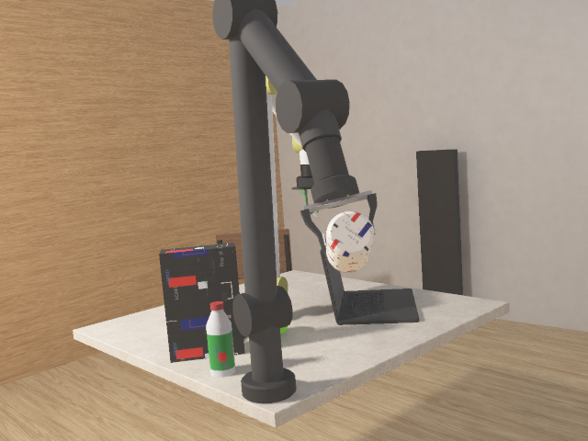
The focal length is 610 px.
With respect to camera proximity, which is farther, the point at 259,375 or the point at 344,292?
the point at 344,292

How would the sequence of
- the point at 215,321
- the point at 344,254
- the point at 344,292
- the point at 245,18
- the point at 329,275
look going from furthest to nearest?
the point at 344,292 > the point at 329,275 > the point at 215,321 > the point at 245,18 > the point at 344,254

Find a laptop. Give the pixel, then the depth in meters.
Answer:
(367, 301), 1.841 meters

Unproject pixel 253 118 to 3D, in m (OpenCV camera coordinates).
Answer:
(-0.076, -0.191, 1.136)

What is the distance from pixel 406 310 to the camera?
5.632ft

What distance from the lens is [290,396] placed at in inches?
48.27

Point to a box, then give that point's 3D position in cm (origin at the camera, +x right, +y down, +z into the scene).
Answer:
[194,295], at (-23.9, 18.0, 146.3)

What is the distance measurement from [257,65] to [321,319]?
0.850 meters

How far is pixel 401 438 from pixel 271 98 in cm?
173.3

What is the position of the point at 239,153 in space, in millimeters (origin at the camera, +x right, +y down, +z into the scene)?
(-104, -127, 1157)

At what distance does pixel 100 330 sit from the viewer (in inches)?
70.73

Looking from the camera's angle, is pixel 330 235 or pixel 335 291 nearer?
pixel 330 235

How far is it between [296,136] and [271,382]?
2.975ft

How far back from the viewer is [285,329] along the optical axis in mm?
1606

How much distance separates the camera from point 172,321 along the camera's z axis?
4.800 ft

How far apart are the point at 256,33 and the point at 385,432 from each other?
86.57 inches

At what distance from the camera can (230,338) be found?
4.468 ft

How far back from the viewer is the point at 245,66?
1.119 meters

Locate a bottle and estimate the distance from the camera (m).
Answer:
(220, 342), 1.349 m

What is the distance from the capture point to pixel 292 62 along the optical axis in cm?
102.4

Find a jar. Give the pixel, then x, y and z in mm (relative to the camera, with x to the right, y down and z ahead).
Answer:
[349, 241], at (80, 30, 878)
